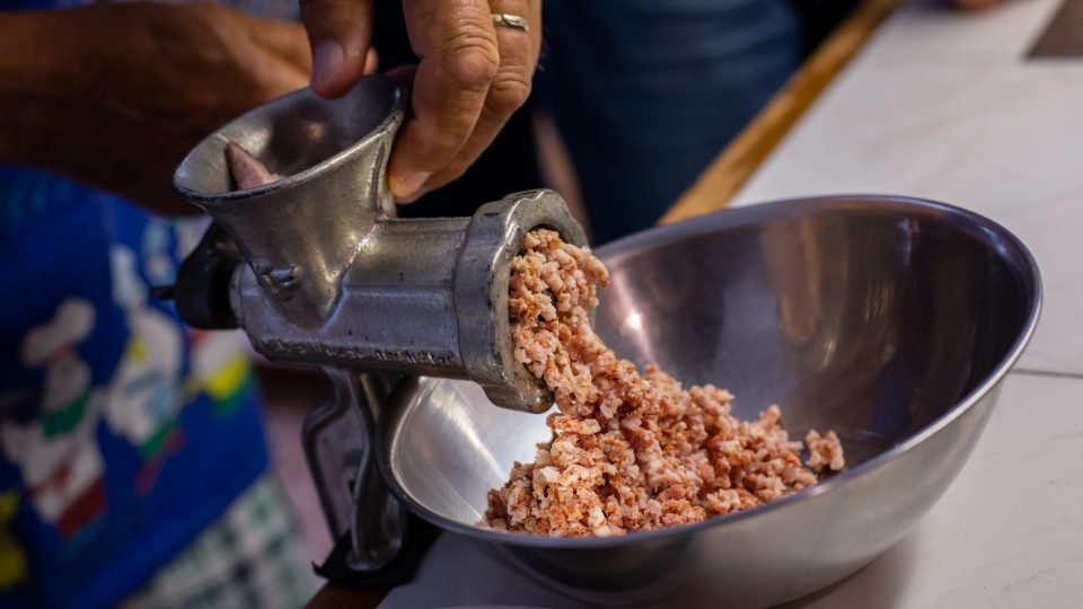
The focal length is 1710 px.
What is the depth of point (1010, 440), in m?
0.81
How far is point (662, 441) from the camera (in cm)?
77.8
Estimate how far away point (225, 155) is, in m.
0.77
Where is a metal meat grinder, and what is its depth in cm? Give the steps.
Pixel: (355, 283)
Edge pixels: (281, 100), (399, 547)
Apparent size = √((399 − 281)² + (547 − 100)²) = 462 px
True size ≈ 20.4 cm
Depth = focal length × true size / apparent size = 1710 × 20.4 / 462 = 75.5 cm
